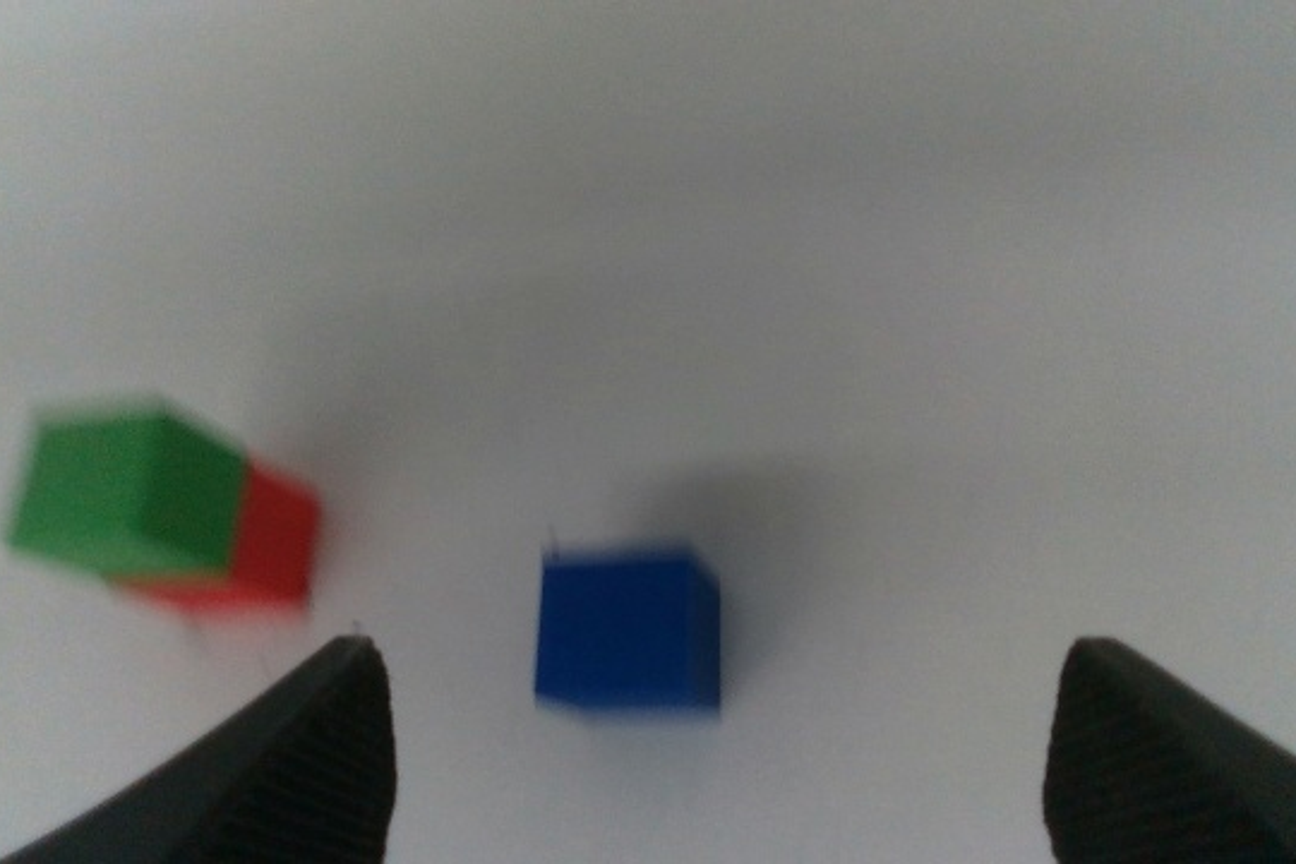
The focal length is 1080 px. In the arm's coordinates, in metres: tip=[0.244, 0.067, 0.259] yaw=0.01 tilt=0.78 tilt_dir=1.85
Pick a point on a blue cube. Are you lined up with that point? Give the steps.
Blue cube: at (630, 630)
Going straight down, the gripper lands at: (888, 828)
Offset right in the image ≈ -0.068 m
Offset up in the image ≈ 0.055 m
Image right, in the arm's axes = (cos(yaw), sin(yaw)) = (cos(0.01), sin(0.01)) = (1.000, 0.010)
Image up, in the arm's axes = (-sin(yaw), cos(yaw)) = (-0.010, 1.000)
Move = offset right * image right + offset up * image up = -0.068 * (1.000, 0.010) + 0.055 * (-0.010, 1.000) = (-0.069, 0.054) m
New position = tip + move = (0.244, 0.067) + (-0.069, 0.054) = (0.175, 0.121) m
Distance to move = sqrt((-0.069)^2 + 0.054^2) = 0.088 m
Lined up (within 0.02 m)? 0.088 >= 0.02, so no
